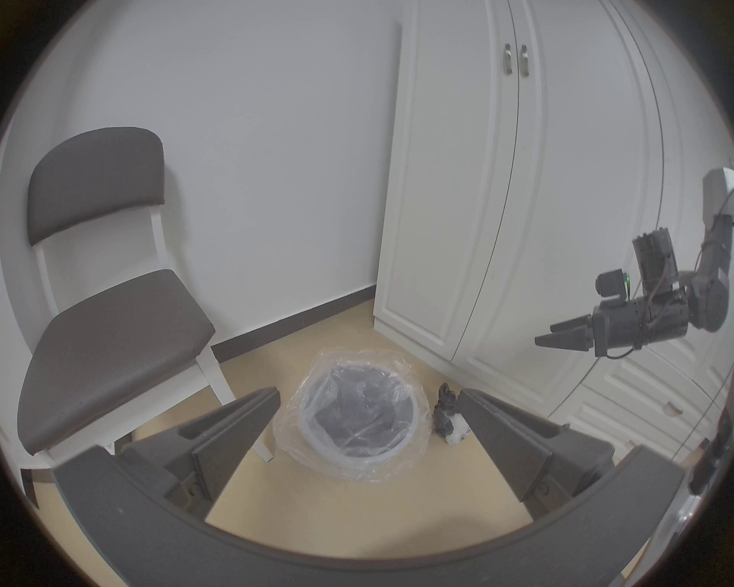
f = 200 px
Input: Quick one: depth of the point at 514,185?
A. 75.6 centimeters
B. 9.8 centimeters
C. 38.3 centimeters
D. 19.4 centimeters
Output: C. 38.3 centimeters
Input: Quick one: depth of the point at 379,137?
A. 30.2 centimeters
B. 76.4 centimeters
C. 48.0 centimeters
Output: B. 76.4 centimeters
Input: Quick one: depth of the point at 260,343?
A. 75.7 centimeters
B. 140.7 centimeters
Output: A. 75.7 centimeters
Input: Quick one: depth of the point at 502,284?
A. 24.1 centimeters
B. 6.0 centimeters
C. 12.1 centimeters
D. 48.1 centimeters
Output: D. 48.1 centimeters
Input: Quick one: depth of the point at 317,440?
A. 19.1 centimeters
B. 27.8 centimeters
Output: B. 27.8 centimeters
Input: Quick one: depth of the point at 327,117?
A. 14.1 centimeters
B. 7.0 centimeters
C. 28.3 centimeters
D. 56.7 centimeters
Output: D. 56.7 centimeters
